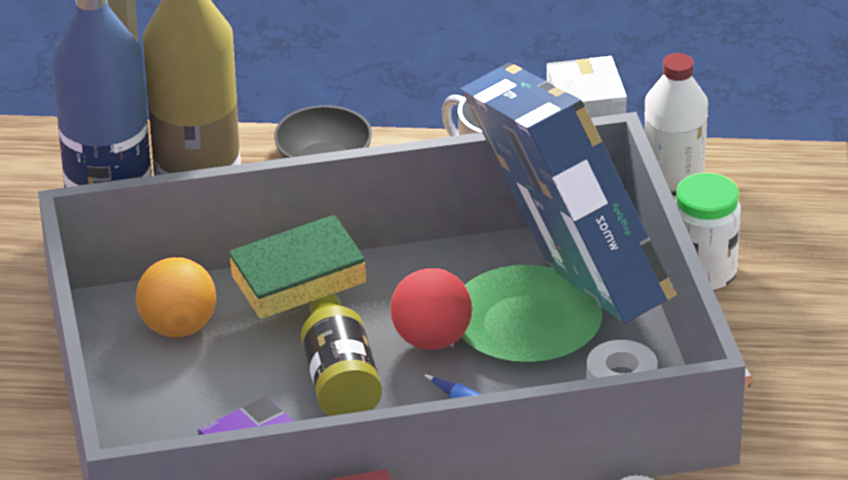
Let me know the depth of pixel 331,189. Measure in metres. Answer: approx. 3.24 metres
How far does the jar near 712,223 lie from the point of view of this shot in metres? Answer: approx. 3.18 metres
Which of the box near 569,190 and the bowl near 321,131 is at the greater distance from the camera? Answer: the bowl
